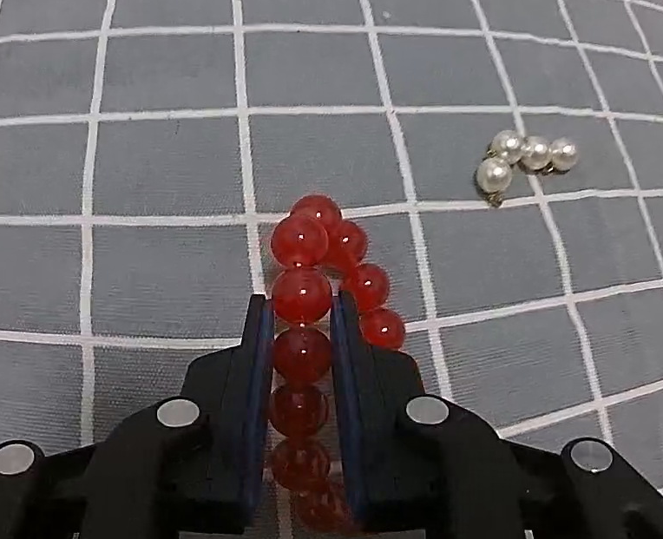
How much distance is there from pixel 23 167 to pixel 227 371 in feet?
0.357

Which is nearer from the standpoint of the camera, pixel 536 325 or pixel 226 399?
pixel 226 399

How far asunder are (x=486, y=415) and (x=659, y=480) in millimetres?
73

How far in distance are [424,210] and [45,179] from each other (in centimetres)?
12.1

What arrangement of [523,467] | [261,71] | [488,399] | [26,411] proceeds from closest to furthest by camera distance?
[523,467]
[26,411]
[488,399]
[261,71]

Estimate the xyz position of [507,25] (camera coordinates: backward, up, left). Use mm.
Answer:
(-200, 100, -76)

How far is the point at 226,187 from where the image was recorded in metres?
0.158

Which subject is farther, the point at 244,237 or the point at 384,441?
the point at 244,237

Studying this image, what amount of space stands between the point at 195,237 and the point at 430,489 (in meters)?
0.105

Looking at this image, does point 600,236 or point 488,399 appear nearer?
point 488,399

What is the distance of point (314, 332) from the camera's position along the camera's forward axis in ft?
0.393

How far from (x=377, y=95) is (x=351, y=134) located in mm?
19

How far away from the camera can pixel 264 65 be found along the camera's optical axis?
0.173m

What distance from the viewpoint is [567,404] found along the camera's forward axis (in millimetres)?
150

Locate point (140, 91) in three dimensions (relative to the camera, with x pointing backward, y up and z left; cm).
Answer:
(-16.3, 5.8, 6.4)

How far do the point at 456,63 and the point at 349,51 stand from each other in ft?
0.137

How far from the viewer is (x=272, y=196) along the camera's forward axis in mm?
159

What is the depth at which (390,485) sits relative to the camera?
0.071 m

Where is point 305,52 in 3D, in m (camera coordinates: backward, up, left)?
(-0.178, 0.076, 0.009)

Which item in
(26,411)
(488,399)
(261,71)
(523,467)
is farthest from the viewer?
(261,71)

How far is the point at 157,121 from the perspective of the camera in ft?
0.528

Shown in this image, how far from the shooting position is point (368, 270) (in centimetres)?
14.0

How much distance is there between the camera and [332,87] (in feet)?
0.574
